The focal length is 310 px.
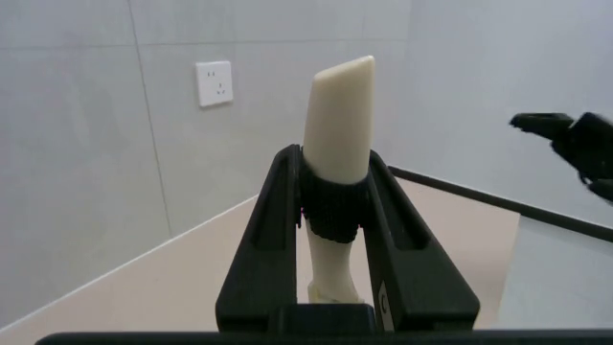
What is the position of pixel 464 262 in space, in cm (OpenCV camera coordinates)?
(35.5, 18.7, 69.4)

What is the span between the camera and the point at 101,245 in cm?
57.0

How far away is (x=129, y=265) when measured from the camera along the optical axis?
62.4 centimetres

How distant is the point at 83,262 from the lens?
1.807 ft

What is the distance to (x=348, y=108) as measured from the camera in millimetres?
84

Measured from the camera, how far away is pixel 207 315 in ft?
1.728

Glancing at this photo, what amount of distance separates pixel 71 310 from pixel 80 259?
8.4cm

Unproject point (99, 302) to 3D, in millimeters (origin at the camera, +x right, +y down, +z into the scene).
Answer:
(-356, 215, 538)

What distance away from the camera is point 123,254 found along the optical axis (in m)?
0.610

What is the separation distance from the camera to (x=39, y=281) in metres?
0.499

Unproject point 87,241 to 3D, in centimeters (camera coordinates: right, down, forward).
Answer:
(-38.3, 11.1, 54.9)

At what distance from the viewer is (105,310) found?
1.721 feet

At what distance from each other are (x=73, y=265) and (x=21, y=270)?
0.072 m

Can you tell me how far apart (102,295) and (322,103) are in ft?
2.087

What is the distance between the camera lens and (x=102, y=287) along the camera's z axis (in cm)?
57.0

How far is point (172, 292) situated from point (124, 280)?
0.349ft
